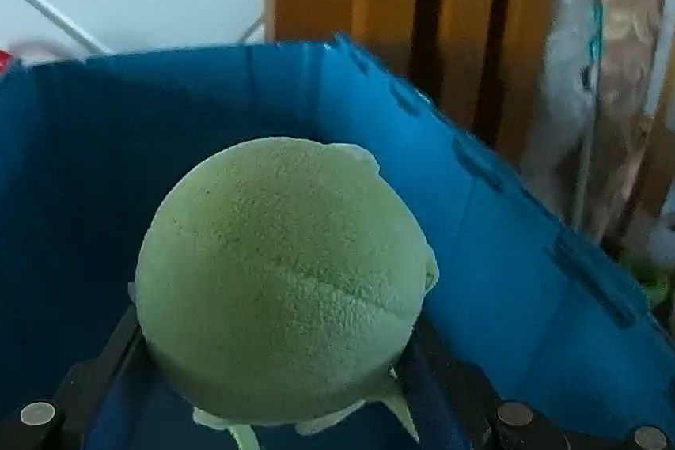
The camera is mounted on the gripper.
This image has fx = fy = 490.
Prompt: With the gripper at the image centre, which of its sides is less likely to bump the blue crate near (69,157), right or left?
Response: right

Prompt: If x were measured rightward from the left edge, which of the blue crate near (69,157) and the image centre would have the higher x, the centre or the object?
Response: the centre

